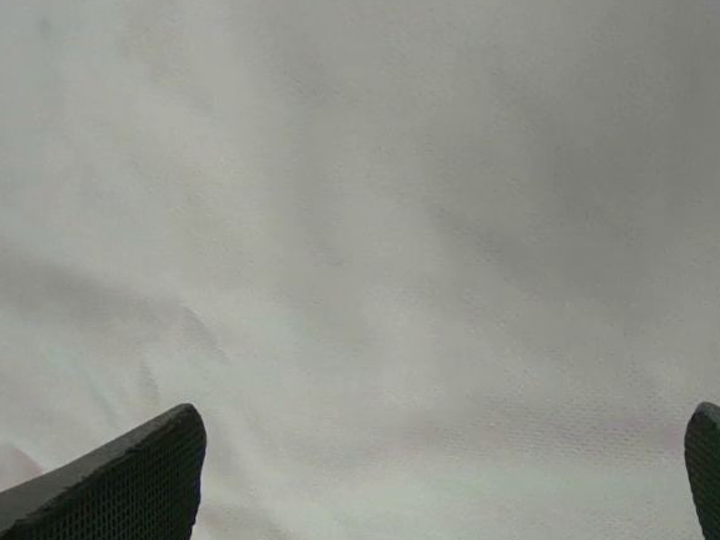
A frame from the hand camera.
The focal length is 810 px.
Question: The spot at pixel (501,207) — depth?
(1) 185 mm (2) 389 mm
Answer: 1

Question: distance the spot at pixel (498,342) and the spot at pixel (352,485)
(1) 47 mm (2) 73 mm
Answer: 2

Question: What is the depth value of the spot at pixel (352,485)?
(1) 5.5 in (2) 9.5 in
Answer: 2

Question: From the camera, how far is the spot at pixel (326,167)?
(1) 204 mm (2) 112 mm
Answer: 1

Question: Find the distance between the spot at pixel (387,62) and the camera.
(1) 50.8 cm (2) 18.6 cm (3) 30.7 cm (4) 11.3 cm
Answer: 2

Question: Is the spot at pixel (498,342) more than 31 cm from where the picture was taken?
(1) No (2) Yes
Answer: 1

